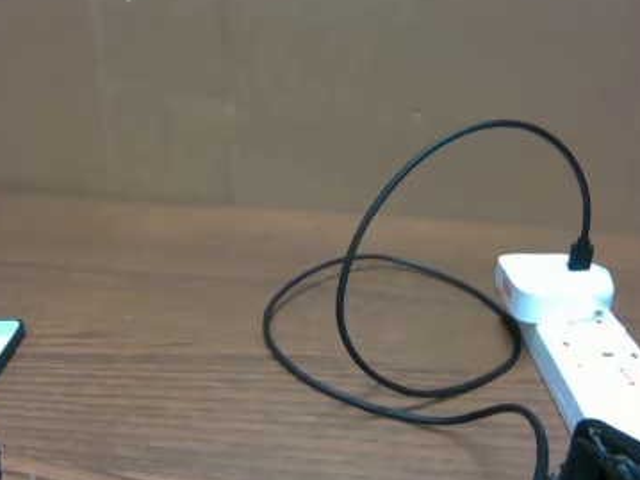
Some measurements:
**Question:** Estimate how far from the lens the charger seen at (553, 288) is. Round it. Spell it out.
**Answer:** Forty centimetres.

**Question:** Please report the distance between the lens and the spot at pixel (535, 445). Round it. Spell it out.
**Answer:** Thirty-four centimetres.

**Question:** What depth would a depth sensor at the camera report for the spot at pixel (271, 236)? Round it. Spell it out.
**Answer:** Fifty-eight centimetres.

**Question:** Find the depth of the spot at pixel (635, 241). Round it. Spell it out.
**Answer:** Fifty-eight centimetres.

**Question:** camera to the spot at pixel (573, 307) distance pls
Round it. Spell it out.
**Answer:** Forty centimetres.

